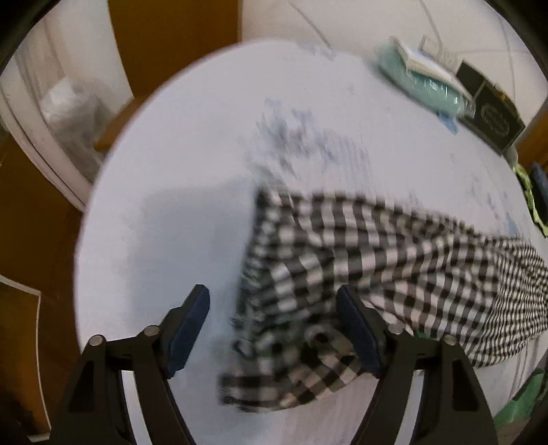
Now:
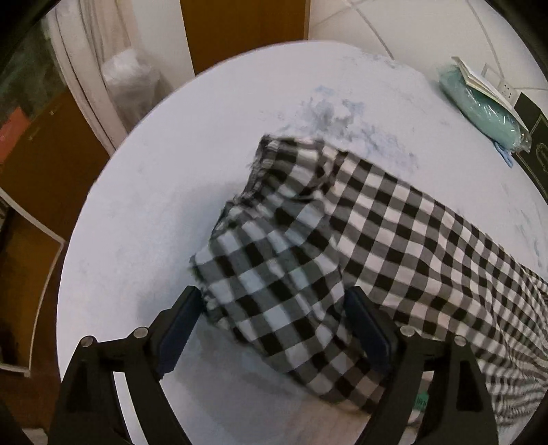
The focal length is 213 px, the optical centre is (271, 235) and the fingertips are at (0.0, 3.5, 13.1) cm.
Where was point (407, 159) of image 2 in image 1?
[359, 159]
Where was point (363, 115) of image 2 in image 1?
[313, 123]
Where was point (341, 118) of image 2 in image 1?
[295, 133]
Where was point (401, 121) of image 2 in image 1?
[347, 119]
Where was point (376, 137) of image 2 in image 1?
[329, 144]
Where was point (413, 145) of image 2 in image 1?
[362, 142]
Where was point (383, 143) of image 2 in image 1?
[336, 149]
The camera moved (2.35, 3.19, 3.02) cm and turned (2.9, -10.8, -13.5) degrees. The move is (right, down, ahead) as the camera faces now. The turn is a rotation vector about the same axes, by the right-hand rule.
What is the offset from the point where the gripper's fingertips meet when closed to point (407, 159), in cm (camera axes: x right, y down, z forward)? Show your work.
Match in image 1: (359, 159)
Lens distortion: too large to triangulate
Depth ≈ 18.1 cm
Right of the camera ≈ 14.5 cm
Down from the camera ≈ -8.1 cm
From the fingertips = (right, down, depth) - fingertips = (14.5, -8.1, 18.1) - (0.0, 3.5, 13.1) = (14.5, -11.6, 5.0) cm
Would the fingertips close on that exact spot? no
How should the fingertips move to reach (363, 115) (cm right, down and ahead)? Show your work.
Match in image 1: (313, 123)
Lens distortion: too large to triangulate
Depth ≈ 21.3 cm
Right of the camera ≈ 11.3 cm
Down from the camera ≈ -14.8 cm
From the fingertips = (right, down, depth) - fingertips = (11.3, -14.8, 21.3) - (0.0, 3.5, 13.1) = (11.3, -18.3, 8.2) cm
Would the fingertips close on that exact spot? no
